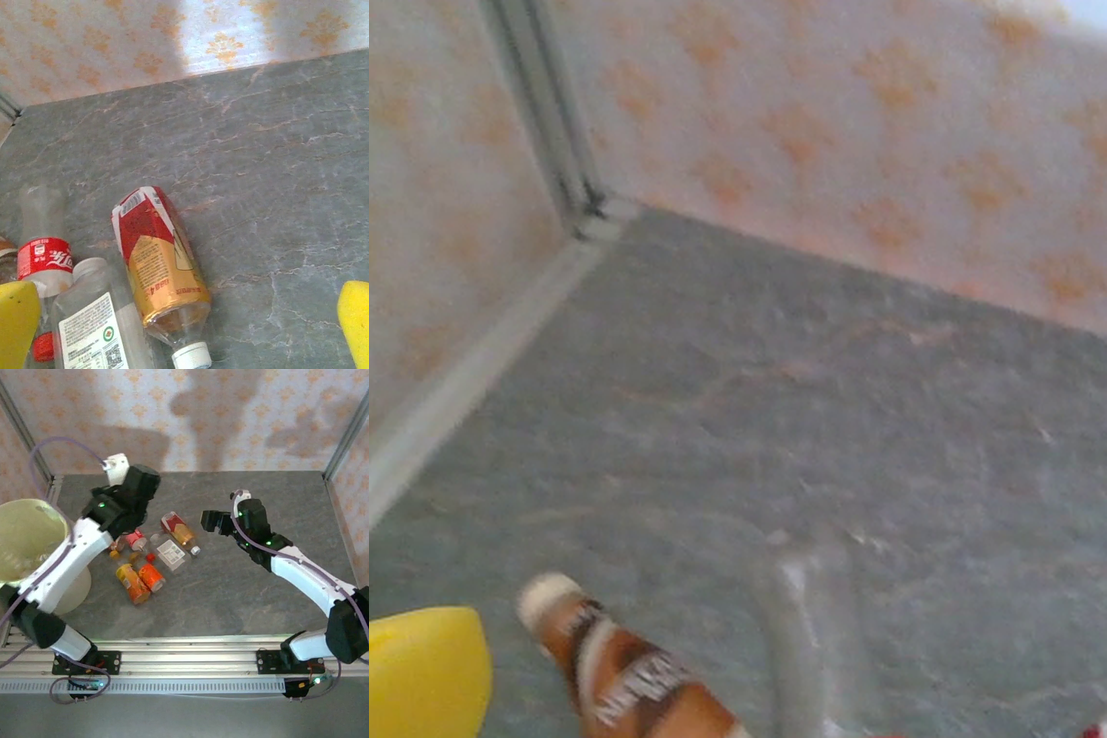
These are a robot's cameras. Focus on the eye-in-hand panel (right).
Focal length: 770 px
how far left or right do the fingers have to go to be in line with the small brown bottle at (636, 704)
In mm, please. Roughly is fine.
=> 101 to the left
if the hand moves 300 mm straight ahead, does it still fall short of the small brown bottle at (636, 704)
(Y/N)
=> N
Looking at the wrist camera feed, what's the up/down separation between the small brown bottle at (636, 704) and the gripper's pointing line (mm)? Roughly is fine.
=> 227 down
